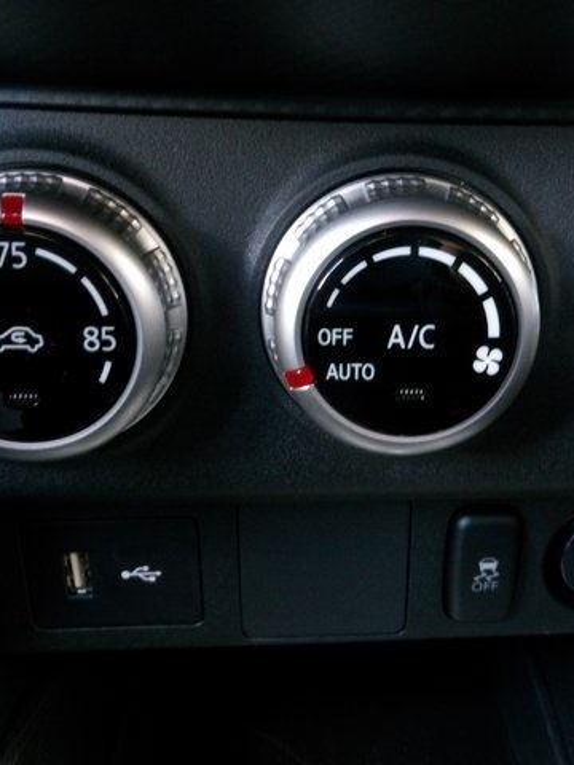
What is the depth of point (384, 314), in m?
0.197
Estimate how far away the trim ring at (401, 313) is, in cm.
20.6
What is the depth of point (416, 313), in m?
0.197
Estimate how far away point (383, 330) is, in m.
0.197
